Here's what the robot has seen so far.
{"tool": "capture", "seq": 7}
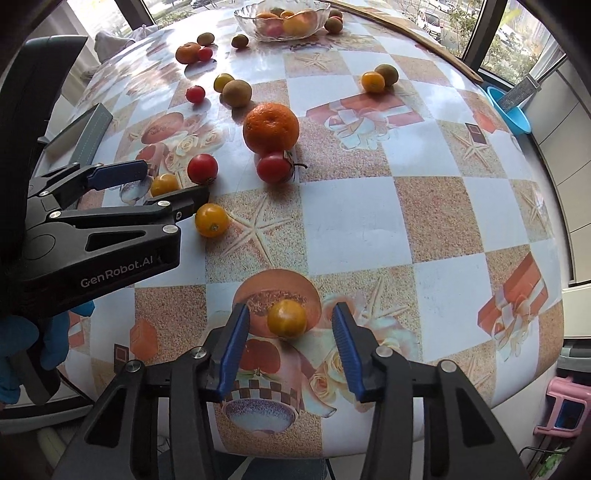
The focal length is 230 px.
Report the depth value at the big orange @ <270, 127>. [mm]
128 mm
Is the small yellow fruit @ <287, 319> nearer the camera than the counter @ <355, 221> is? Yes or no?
Yes
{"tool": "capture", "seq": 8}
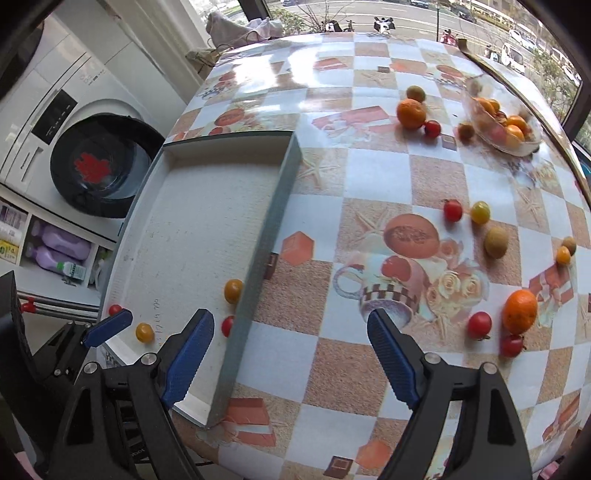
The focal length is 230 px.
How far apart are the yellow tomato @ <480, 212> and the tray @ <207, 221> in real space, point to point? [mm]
278 mm
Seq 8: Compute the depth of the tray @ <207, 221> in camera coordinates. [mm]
238 mm
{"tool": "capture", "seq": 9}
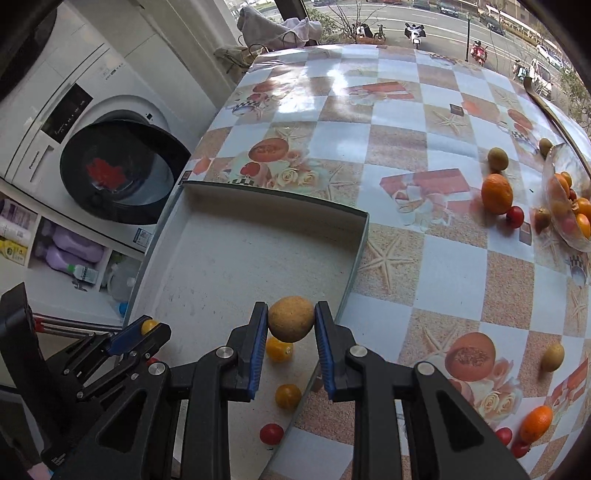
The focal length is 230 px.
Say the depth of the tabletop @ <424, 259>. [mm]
164 mm
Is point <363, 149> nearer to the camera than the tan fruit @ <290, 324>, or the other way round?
The tan fruit @ <290, 324>
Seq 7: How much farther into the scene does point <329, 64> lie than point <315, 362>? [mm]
60 mm
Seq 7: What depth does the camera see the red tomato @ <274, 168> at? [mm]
134 mm
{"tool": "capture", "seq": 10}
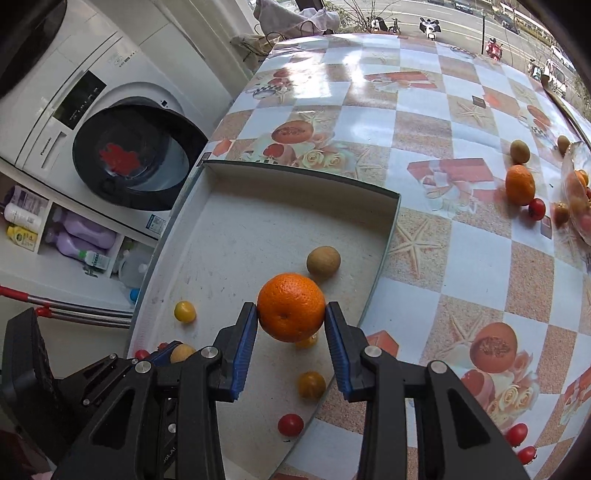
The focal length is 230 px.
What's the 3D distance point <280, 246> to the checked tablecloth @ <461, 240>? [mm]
158 mm
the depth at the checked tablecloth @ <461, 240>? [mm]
148 mm
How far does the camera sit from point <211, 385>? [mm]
64 mm
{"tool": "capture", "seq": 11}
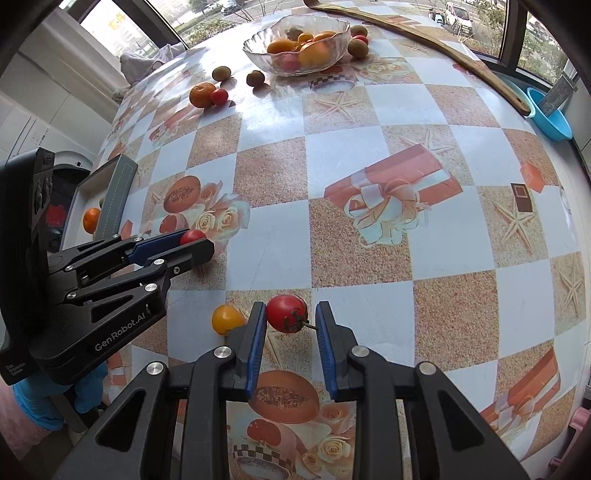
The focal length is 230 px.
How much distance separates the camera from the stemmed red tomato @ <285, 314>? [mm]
115 mm
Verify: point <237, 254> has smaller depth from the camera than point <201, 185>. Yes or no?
Yes
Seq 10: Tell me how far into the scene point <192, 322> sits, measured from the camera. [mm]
210 mm
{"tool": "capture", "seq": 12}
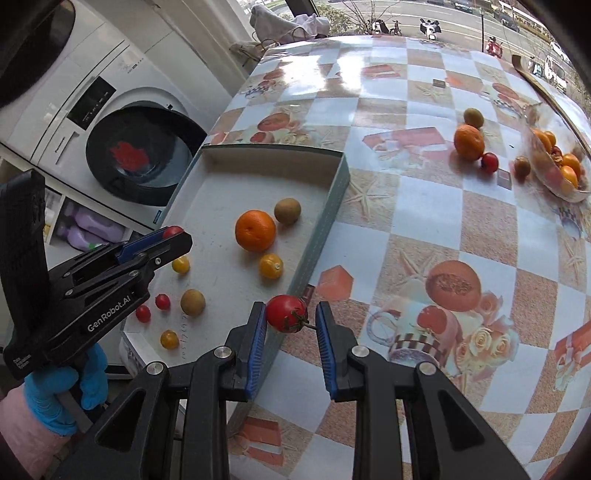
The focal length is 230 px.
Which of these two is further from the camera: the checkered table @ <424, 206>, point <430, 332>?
The checkered table @ <424, 206>
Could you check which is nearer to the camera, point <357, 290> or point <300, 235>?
Point <357, 290>
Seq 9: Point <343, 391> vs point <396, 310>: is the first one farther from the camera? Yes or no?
No
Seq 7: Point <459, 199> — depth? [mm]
133 mm
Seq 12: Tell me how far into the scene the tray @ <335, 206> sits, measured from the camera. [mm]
197 mm
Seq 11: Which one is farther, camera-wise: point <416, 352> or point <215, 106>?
Point <215, 106>
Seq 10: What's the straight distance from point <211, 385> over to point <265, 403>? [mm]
129 mm
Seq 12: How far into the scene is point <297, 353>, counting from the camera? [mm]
184 mm
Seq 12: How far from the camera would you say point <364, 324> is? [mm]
170 mm
